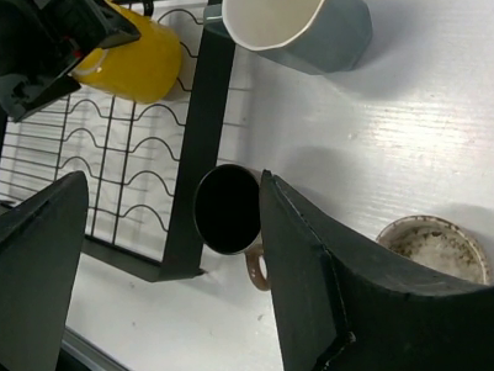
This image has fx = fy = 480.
### From the camera's view, which side of the gripper is the yellow mug not on, left or right?
A: right
B: left
A

### After turning this image 90 degrees to the left, is the yellow mug in the bottom or top half?
A: bottom
B: top
A

### After mirroring the image left-to-right, is the dish rack located at (144, 157) on the right or left side?
A: left
B: right
B

### Hit the dish rack located at (144, 157) from its right side, as seen in the image: would it move toward the picture's middle?
A: yes
B: no
B

